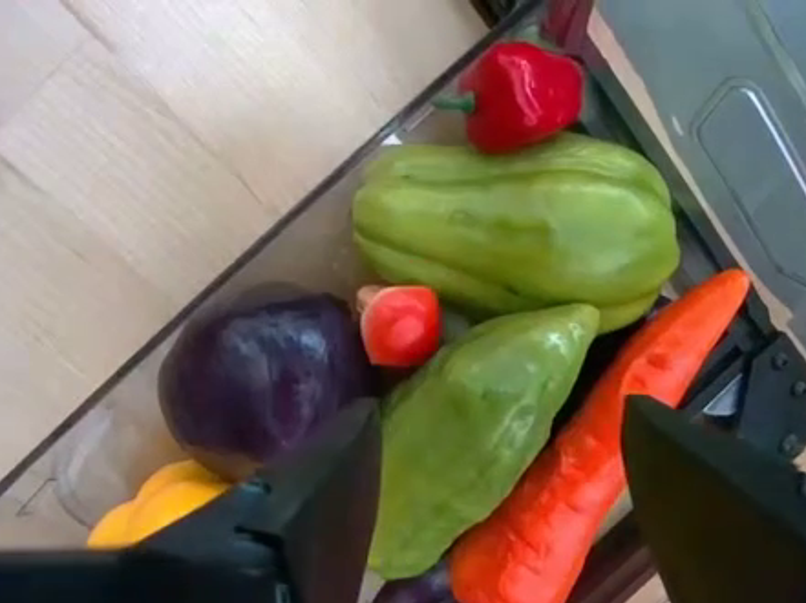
In this picture, the green stem near (x=461, y=101) is positioned, with respect to the purple eggplant near (x=265, y=366), to the right.
from the camera's view, the carrot near (x=518, y=556) is, relative to the yellow pepper near (x=180, y=486), on the right.
In the frame, the small red pepper near (x=521, y=88) relative to the purple eggplant near (x=265, y=366) is on the right.
For the small red pepper near (x=521, y=88) versus the purple eggplant near (x=265, y=366) in the camera frame, the vertical direction is up.
